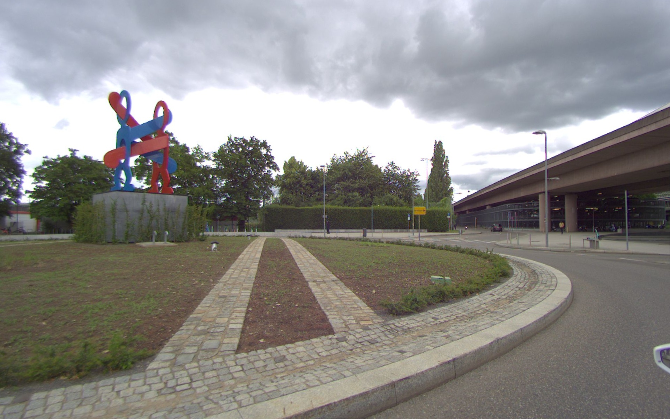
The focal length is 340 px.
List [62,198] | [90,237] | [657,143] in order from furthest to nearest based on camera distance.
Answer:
[62,198]
[657,143]
[90,237]

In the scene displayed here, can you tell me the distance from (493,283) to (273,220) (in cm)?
4723

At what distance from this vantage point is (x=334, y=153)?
6592 centimetres

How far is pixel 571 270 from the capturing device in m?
11.5

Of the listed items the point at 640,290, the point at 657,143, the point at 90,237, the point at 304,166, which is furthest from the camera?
the point at 304,166

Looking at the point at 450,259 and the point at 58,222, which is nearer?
the point at 450,259

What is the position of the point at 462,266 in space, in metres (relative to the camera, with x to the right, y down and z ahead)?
(3.89, 1.62, 10.71)

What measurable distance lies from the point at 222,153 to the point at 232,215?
1192cm

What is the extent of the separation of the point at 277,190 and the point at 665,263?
5791 centimetres

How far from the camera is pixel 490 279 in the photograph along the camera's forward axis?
8139 millimetres

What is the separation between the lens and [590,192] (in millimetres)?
78860

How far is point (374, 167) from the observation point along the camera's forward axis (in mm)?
60847

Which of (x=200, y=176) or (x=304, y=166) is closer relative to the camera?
(x=200, y=176)

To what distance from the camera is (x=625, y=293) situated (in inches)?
298

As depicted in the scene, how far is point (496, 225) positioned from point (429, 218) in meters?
26.1

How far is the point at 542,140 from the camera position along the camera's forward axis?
84.8 feet

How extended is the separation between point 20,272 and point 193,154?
4675 cm

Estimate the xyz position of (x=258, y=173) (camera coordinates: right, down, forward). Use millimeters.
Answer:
(-12474, -5824, 54447)

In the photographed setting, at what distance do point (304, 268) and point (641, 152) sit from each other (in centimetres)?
4884

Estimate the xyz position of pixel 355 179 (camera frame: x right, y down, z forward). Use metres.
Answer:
(3.06, -5.48, 59.64)

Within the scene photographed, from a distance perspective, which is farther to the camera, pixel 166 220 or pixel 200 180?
pixel 200 180

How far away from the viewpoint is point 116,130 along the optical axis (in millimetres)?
17546

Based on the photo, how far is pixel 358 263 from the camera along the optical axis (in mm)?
10089
